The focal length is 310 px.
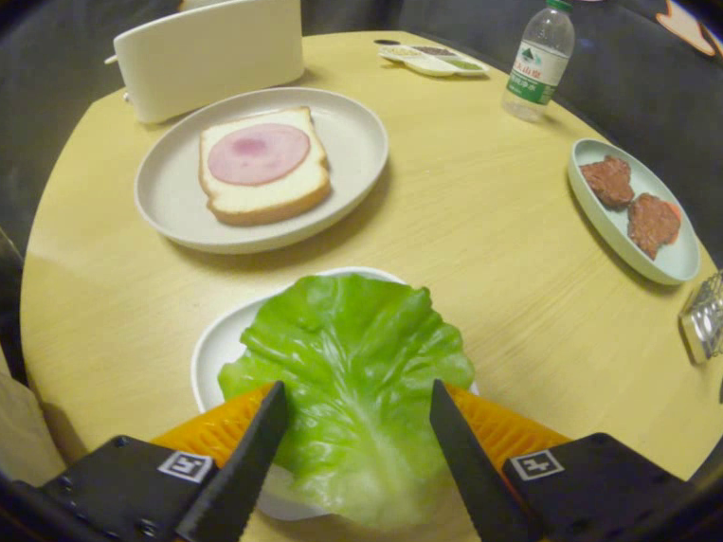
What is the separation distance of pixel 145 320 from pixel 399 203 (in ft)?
0.696

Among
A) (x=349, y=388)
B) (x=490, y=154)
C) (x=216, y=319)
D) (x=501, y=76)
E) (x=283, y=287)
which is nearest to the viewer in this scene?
(x=349, y=388)

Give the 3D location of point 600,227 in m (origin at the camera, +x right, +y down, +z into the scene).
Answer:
(0.205, -0.043, 0.207)

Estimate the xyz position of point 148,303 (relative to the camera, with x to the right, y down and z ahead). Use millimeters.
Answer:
(-149, 26, 179)

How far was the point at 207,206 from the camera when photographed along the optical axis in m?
0.197

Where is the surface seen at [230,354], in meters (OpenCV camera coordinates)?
(-0.078, 0.057, 0.167)

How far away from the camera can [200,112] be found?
0.235 meters

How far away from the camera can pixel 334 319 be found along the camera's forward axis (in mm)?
144

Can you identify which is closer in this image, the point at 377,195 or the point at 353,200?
the point at 353,200

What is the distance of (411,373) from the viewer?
0.452ft

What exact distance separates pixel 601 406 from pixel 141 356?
31.7cm

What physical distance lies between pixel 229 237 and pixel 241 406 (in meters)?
0.132

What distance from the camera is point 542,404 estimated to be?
157 millimetres

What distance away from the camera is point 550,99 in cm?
27.5

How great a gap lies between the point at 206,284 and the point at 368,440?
14.8 cm

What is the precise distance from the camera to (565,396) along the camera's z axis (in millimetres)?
158

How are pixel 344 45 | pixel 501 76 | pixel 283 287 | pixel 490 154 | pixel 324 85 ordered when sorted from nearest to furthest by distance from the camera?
pixel 283 287 < pixel 490 154 < pixel 324 85 < pixel 501 76 < pixel 344 45

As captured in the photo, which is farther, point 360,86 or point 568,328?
point 360,86

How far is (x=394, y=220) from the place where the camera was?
22.6cm

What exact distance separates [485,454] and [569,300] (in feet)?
0.549

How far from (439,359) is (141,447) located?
0.135 metres

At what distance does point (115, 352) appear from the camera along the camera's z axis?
0.158m

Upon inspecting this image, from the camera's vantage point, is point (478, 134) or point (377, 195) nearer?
point (377, 195)
